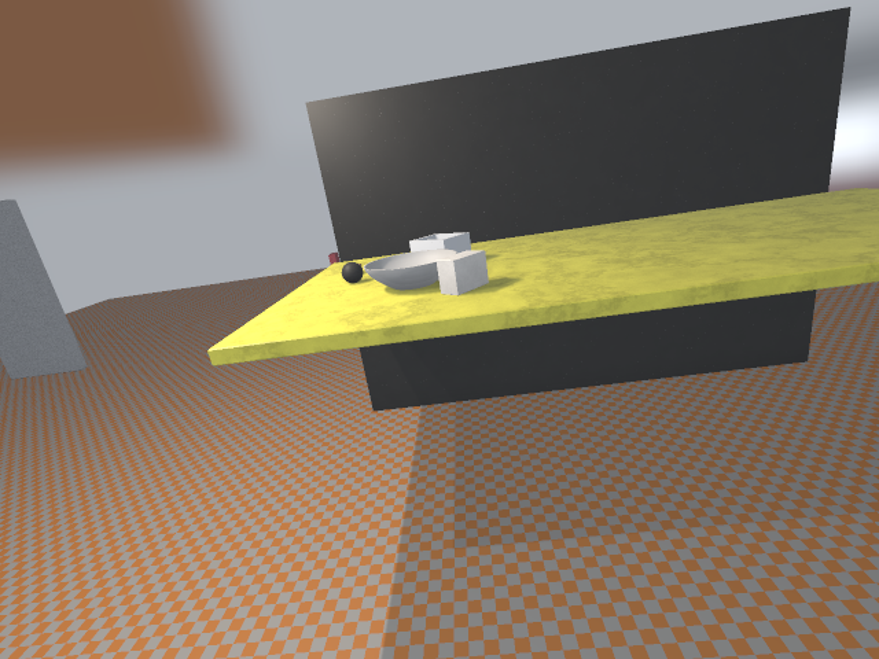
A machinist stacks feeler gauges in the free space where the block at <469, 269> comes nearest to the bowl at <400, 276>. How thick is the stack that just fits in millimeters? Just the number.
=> 27
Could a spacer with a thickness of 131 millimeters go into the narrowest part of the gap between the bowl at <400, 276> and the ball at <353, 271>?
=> no
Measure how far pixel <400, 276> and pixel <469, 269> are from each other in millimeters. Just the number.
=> 139
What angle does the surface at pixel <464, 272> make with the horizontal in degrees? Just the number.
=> 90
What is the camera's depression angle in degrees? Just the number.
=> 18
